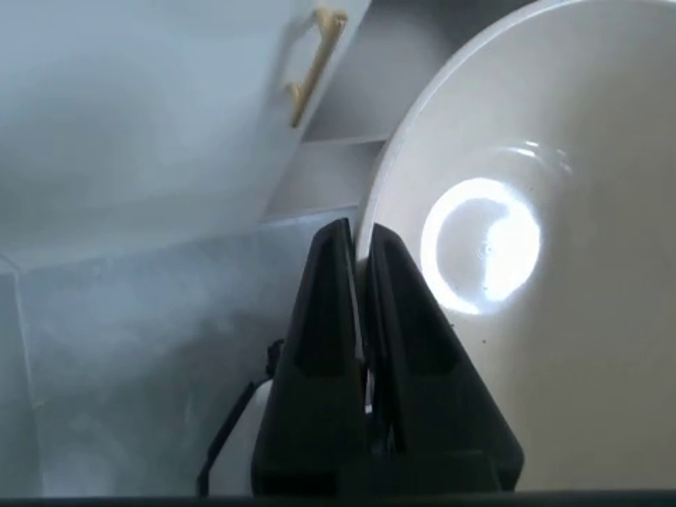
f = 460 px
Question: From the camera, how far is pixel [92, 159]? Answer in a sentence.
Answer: The z-distance from the camera to pixel [92, 159] is 442 millimetres.

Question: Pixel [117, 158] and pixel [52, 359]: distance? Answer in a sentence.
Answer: A string stretched from pixel [117, 158] to pixel [52, 359] would measure 510 millimetres.

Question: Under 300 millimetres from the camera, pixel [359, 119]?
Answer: No

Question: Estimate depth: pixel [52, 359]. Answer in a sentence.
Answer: Pixel [52, 359] appears at a camera distance of 778 millimetres.

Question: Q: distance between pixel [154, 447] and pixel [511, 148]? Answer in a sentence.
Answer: The Euclidean distance from pixel [154, 447] to pixel [511, 148] measures 847 millimetres.

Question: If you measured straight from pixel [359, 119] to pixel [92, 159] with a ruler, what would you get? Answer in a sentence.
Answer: The distance of pixel [359, 119] from pixel [92, 159] is about 334 millimetres.

